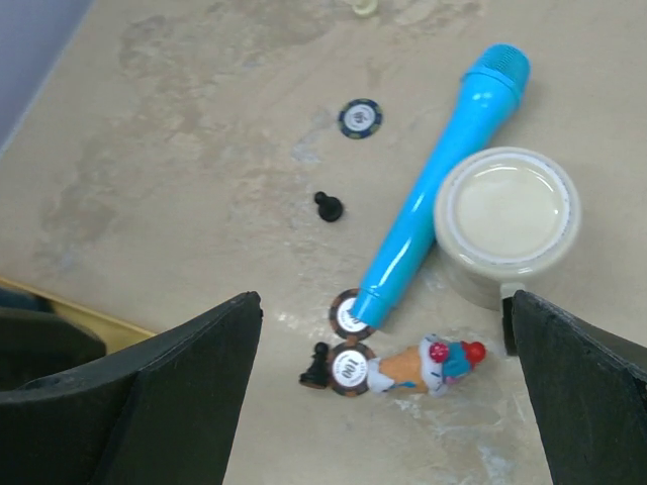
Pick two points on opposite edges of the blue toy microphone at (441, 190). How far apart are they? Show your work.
Physical span ≈ 23.1 cm
Edge pixels: (372, 328), (513, 47)
Span in the image = √((513 − 372)² + (328 − 47)²) = 314 px
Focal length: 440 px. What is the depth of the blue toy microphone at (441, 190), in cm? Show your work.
Distance from the camera = focal length × physical span / span in the image = 440 × 23.1 / 314 = 32.4 cm
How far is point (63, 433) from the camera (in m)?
0.060
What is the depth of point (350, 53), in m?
0.411
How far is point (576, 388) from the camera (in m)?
0.098
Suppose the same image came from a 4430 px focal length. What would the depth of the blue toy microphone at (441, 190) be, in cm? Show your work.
Distance from the camera = focal length × physical span / span in the image = 4430 × 23.1 / 314 = 325.9 cm
